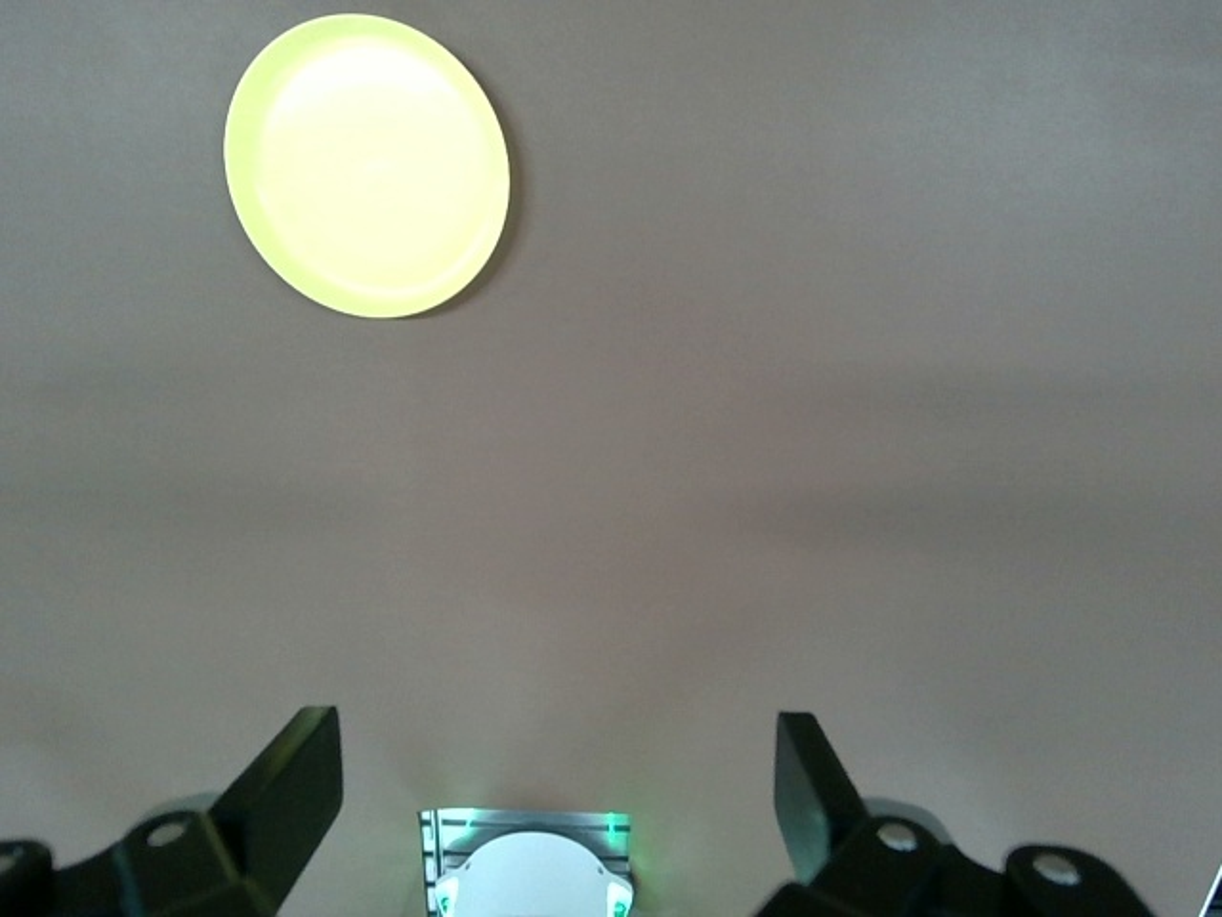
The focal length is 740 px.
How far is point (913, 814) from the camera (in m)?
0.697
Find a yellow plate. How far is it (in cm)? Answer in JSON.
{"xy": [367, 161], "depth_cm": 49.1}
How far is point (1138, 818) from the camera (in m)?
0.700
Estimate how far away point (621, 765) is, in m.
0.675
